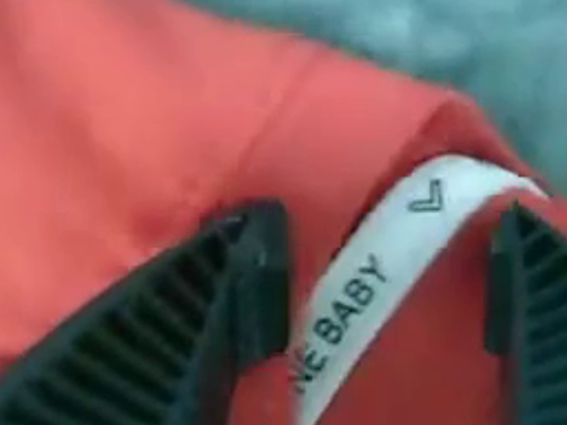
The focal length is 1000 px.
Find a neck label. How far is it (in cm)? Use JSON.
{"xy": [375, 282], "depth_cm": 13.4}
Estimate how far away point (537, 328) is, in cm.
10.5
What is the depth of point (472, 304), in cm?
13.6
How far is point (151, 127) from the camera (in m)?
0.130
